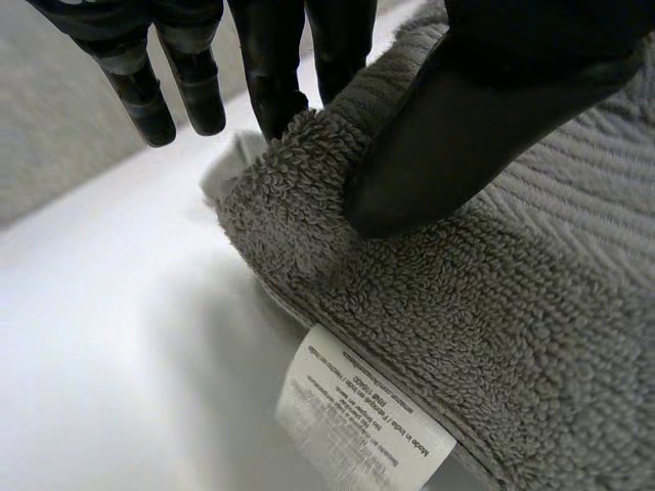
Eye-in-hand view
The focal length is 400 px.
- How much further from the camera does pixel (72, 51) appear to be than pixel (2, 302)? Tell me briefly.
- The difference in camera distance, pixel (72, 51) minus pixel (2, 302), is 13 cm.
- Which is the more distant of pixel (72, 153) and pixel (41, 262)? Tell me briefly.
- Of the two, pixel (72, 153) and pixel (41, 262), the farther is pixel (72, 153).
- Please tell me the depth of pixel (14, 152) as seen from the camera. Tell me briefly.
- Measured from the camera, pixel (14, 152) is 49 cm away.
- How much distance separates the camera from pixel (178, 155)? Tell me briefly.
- Seen from the camera, pixel (178, 155) lies at a depth of 51 cm.
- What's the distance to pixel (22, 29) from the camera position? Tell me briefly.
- Pixel (22, 29) lies at roughly 46 cm from the camera.
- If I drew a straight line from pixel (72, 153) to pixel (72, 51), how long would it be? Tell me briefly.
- The segment joining pixel (72, 153) and pixel (72, 51) has a length of 13 cm.
